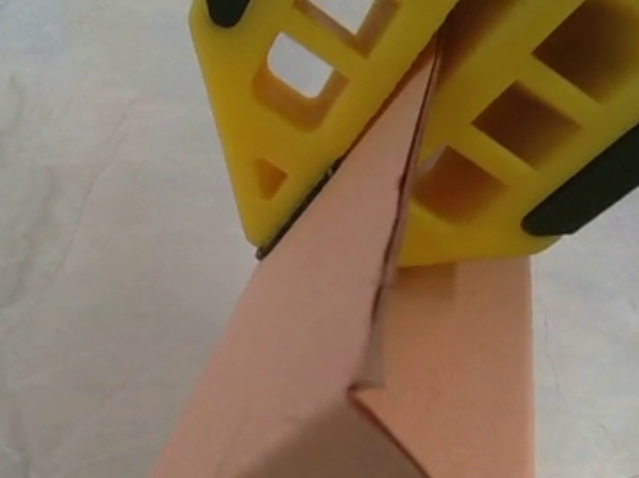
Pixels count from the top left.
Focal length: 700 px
Question: Is the spot at <121, 146> less than 810 mm from the camera? True or false?
Answer: true

Question: Please identify which of the spot at <616, 298> and the spot at <128, 98> is nearest the camera.
Answer: The spot at <616, 298> is in front.

Question: How far is the spot at <121, 146> from the spot at <616, 298> in millimeters?
Answer: It's about 228 mm.

Question: The spot at <38, 241> — depth in millimeters?
Answer: Somewhere near 263 mm.

Question: Quick one: depth of the spot at <572, 438> in millimeters?
Answer: Somewhere near 228 mm.

Question: camera to the spot at <602, 195> distance pls
(in millimeters)
Answer: Maybe 89 mm.

